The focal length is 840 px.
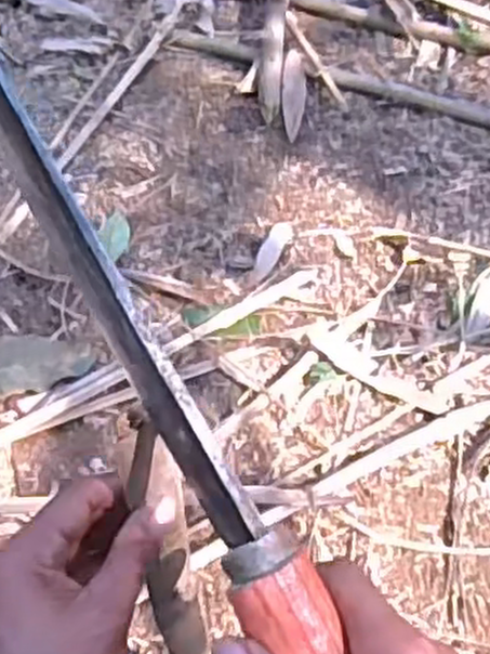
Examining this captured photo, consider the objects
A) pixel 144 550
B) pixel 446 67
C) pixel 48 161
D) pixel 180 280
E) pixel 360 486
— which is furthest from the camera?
pixel 446 67

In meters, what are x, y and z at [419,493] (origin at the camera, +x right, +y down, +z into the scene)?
(0.150, 0.142, 0.730)

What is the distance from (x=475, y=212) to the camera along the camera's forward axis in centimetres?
95.0

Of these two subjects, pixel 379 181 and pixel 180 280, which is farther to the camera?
pixel 379 181

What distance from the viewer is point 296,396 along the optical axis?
785 mm

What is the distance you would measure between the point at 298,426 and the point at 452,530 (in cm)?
16.0

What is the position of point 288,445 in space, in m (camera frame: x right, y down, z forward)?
(0.039, 0.106, 0.761)

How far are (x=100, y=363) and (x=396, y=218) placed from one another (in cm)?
37.2

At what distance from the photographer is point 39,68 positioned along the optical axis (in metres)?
1.12

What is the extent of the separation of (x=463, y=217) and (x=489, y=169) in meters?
0.09

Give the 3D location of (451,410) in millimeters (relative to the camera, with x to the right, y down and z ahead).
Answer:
(189, 76, 772)

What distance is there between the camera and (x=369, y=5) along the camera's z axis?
1.20 meters

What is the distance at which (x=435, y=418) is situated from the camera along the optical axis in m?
0.77

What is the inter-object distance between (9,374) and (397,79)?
63.6 centimetres

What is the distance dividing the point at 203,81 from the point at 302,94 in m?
0.13

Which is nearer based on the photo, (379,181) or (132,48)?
(379,181)

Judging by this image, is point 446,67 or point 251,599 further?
point 446,67

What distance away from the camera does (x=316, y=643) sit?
296mm

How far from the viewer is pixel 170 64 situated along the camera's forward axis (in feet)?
3.66

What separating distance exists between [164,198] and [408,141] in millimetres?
310

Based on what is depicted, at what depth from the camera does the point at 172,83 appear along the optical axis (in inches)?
42.96

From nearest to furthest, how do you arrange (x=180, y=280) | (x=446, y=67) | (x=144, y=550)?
(x=144, y=550) → (x=180, y=280) → (x=446, y=67)

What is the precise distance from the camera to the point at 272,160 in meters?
1.00
